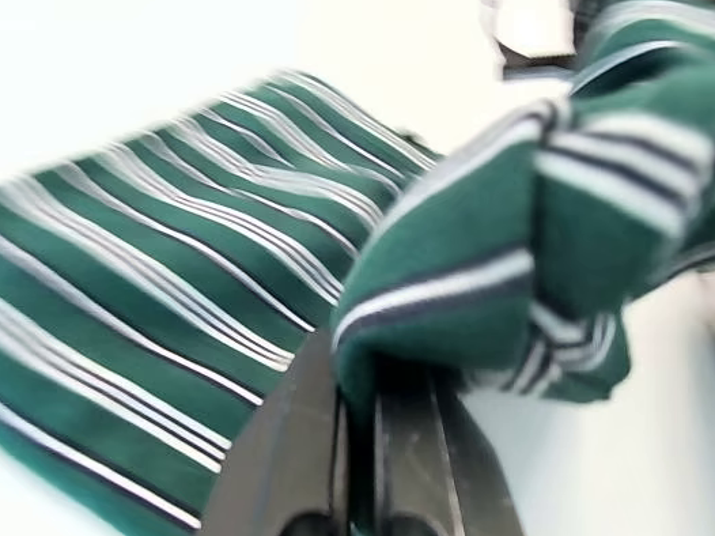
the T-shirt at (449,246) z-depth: 0.063 meters
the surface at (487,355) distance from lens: 0.066 meters
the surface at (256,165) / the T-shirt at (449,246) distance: 0.181 meters
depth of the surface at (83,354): 0.134 meters
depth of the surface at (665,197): 0.062 meters
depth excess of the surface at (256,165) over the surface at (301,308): 0.060 meters
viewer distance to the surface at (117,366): 0.134 meters
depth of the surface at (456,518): 0.051 meters
